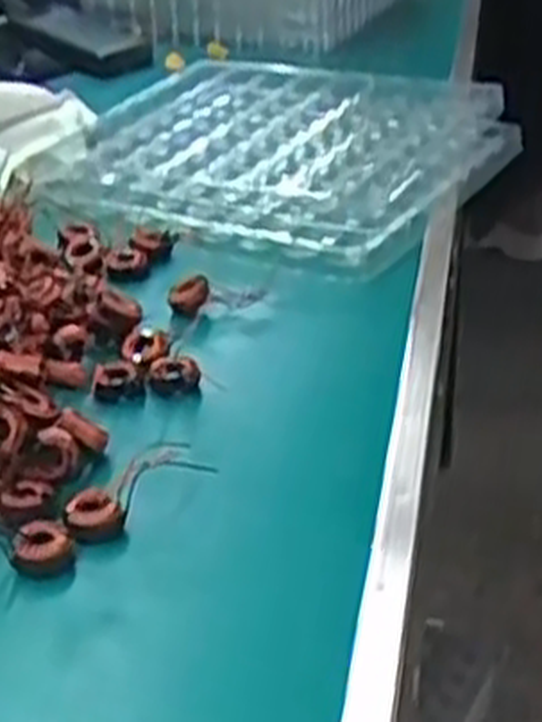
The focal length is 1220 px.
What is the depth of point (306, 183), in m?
0.97
